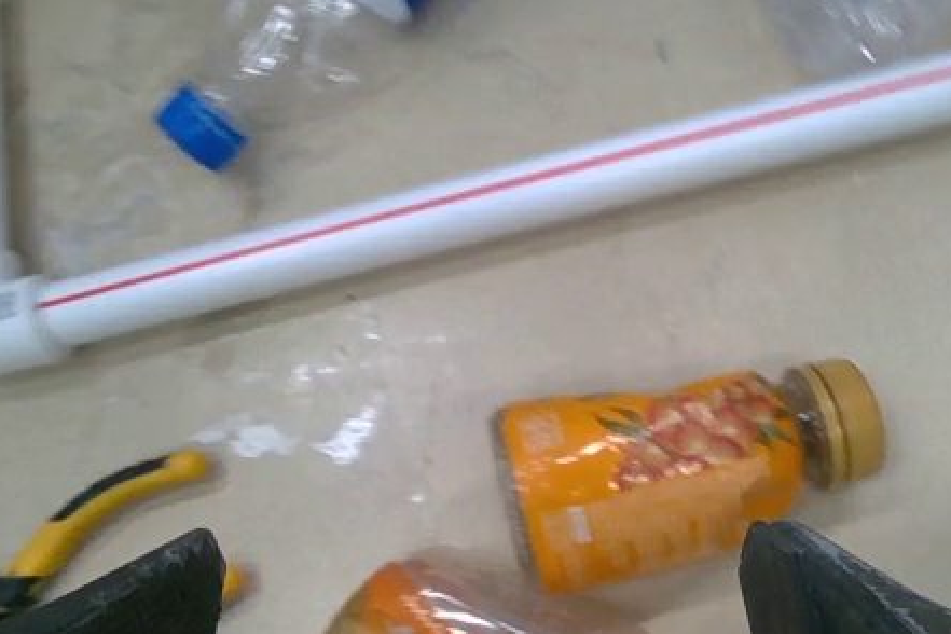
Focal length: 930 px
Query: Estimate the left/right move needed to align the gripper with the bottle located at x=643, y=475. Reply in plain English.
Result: The side offset from the fingertips to the bottle located at x=643, y=475 works out to 36 mm right.
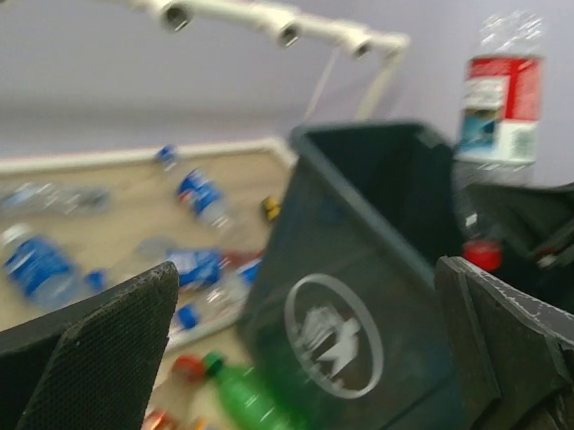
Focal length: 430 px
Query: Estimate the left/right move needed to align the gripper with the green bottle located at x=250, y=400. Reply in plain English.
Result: The side offset from the fingertips to the green bottle located at x=250, y=400 works out to 95 mm left.
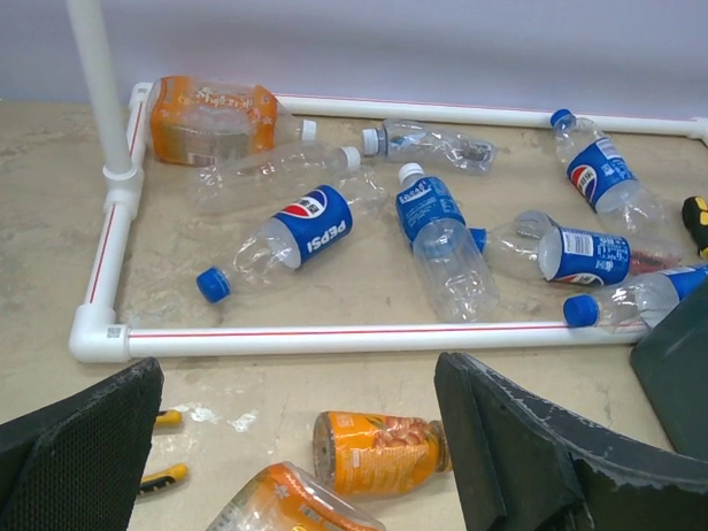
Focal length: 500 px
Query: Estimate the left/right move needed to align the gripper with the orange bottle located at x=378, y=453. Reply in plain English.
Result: The side offset from the fingertips to the orange bottle located at x=378, y=453 works out to 41 mm right.
